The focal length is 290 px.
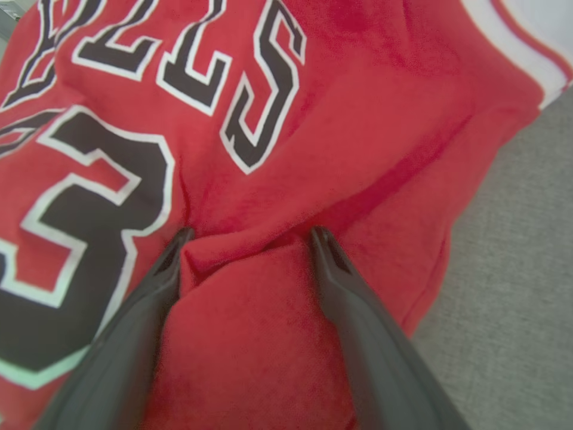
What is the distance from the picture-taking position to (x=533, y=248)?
0.102 metres

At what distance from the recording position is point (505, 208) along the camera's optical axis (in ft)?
0.345

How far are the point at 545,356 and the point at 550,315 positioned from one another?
0.51 inches

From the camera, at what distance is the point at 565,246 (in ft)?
0.332

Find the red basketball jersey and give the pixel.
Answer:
(356, 119)

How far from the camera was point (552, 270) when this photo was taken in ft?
0.328

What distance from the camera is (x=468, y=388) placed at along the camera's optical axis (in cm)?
9.5

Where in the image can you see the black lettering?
(206, 89)

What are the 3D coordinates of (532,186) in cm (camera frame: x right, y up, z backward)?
(8.4, 1.0, -10.6)

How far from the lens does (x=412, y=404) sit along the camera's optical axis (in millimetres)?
58

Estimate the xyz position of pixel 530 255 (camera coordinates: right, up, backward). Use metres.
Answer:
(0.080, -0.013, -0.102)

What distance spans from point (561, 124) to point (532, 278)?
0.188ft

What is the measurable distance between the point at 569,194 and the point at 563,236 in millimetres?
15

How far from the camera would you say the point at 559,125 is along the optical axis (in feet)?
0.365

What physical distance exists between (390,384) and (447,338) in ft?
0.160

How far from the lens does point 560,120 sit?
4.40 inches
